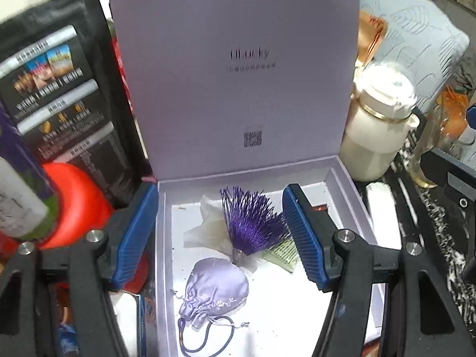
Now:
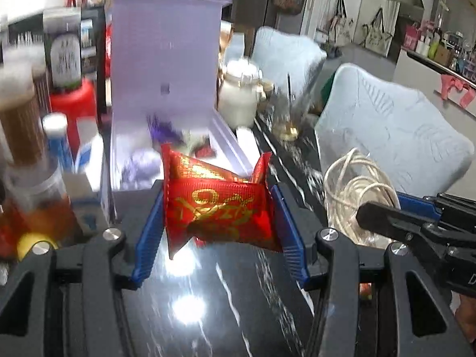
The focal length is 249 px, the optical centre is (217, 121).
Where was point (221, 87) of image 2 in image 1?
[352, 119]
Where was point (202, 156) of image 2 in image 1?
hidden
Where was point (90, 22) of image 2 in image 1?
[70, 30]
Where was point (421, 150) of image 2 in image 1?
out of view
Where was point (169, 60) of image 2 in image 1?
[258, 84]
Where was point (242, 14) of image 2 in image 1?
out of view
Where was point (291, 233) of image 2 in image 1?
on the gripper
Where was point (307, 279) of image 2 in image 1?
on the gripper
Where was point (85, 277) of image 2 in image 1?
on the gripper
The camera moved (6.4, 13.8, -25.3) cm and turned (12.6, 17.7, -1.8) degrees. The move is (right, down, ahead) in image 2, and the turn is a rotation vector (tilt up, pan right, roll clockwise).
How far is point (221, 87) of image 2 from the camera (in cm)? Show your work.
In image 1: (352, 119)
Lens distortion: too large to triangulate
Depth ≈ 55.0 cm
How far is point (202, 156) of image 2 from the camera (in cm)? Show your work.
In image 1: hidden, so can't triangulate
Depth ≈ 47.2 cm
